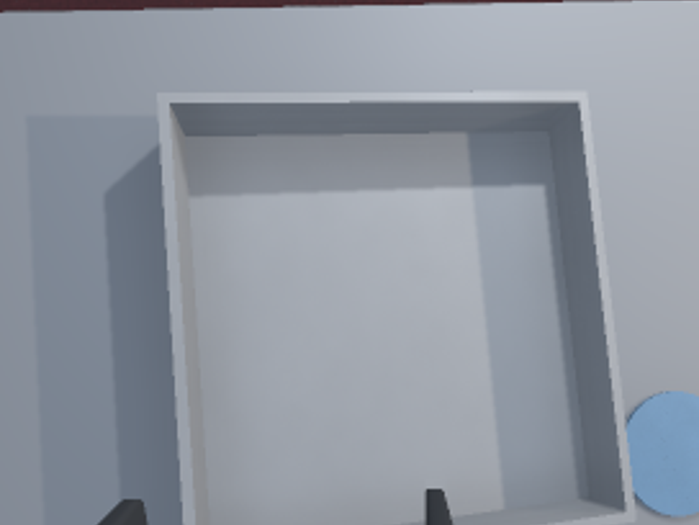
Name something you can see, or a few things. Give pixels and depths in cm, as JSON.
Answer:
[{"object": "coaster", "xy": [677, 454], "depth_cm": 42.9}, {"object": "bin", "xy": [386, 325], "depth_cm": 43.2}]

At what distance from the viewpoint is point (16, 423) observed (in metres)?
0.407

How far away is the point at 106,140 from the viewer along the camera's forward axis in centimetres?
44.4

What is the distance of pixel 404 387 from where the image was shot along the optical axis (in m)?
0.425

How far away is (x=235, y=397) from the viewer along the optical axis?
0.416 meters

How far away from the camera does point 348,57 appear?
0.468 meters

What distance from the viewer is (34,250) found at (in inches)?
16.81

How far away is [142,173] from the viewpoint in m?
0.442

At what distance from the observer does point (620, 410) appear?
380 mm
